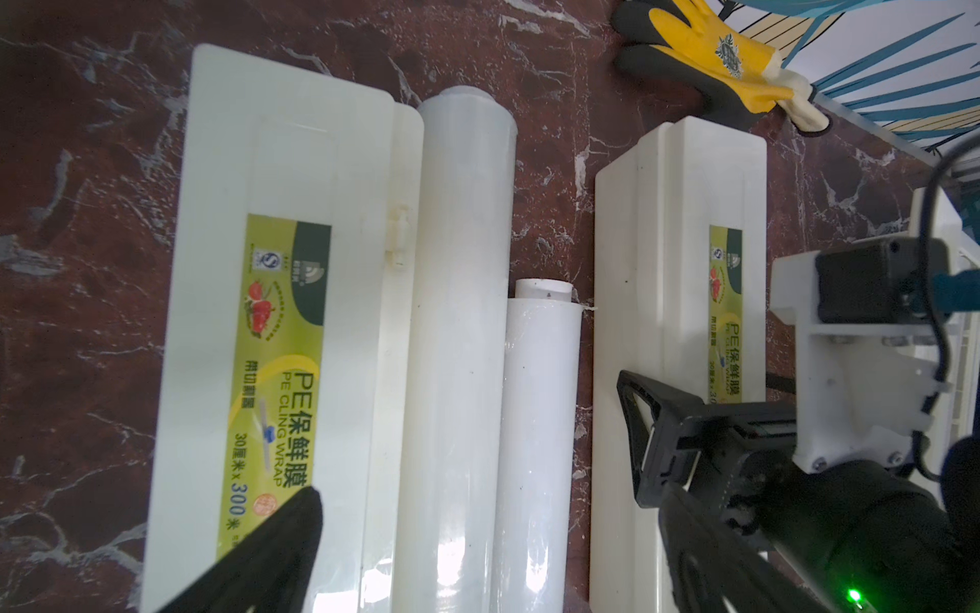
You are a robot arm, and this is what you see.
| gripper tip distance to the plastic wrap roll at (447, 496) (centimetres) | 11 |
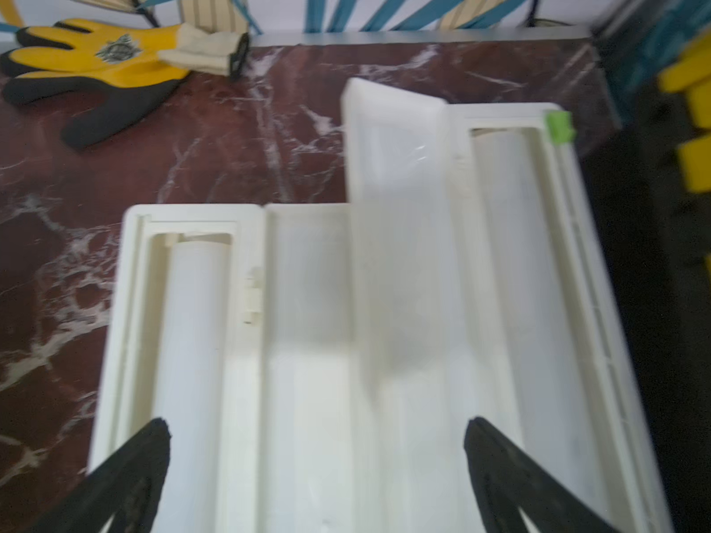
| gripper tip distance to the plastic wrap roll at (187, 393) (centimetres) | 12 |
